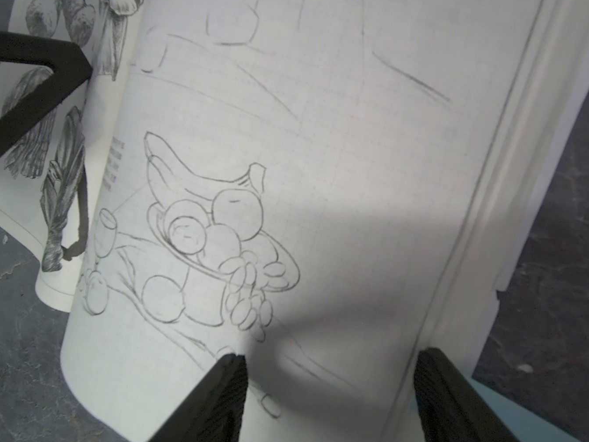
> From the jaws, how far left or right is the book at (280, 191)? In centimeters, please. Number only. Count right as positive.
-2
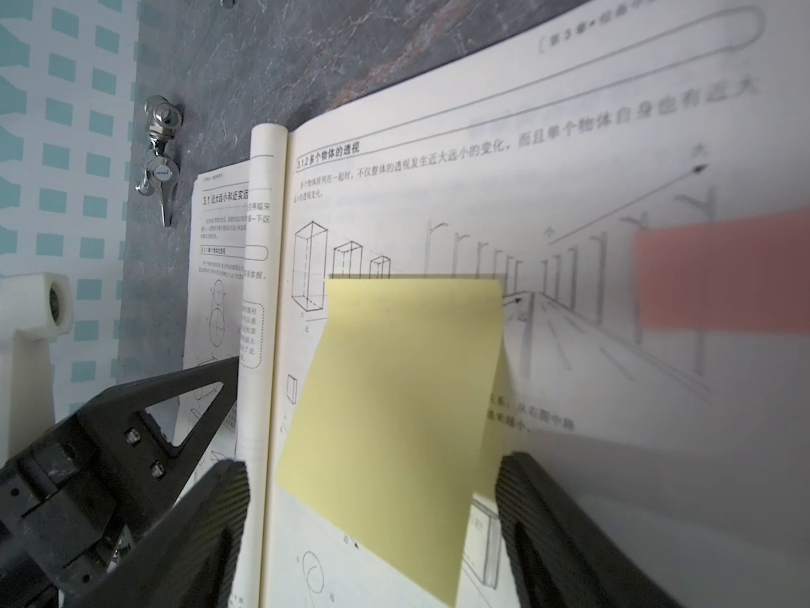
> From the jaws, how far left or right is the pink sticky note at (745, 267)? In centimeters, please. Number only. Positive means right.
7
